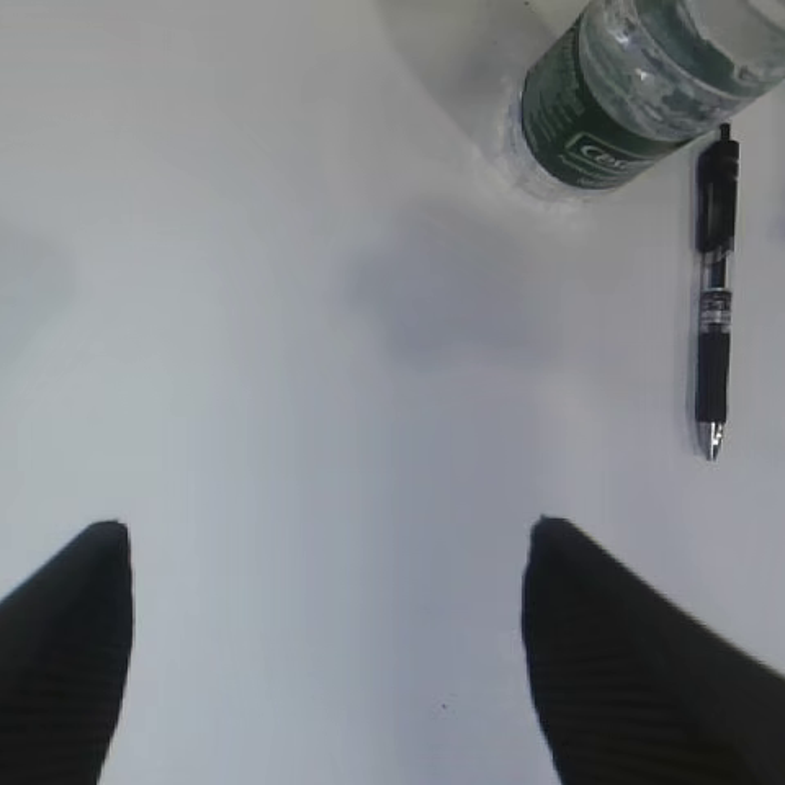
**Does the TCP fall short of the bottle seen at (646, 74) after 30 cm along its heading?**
no

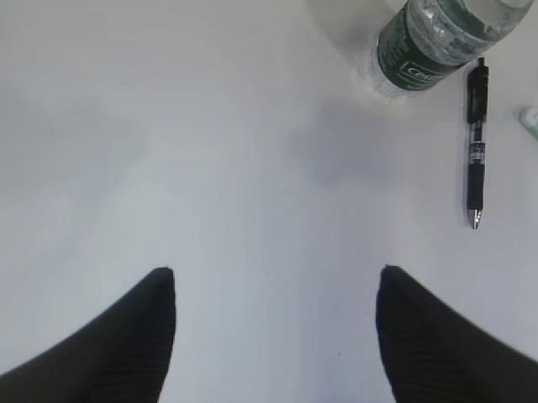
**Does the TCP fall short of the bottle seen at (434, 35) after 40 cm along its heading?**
no

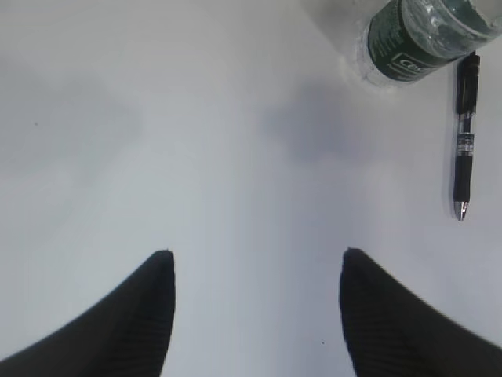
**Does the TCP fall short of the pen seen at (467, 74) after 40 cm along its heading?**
no

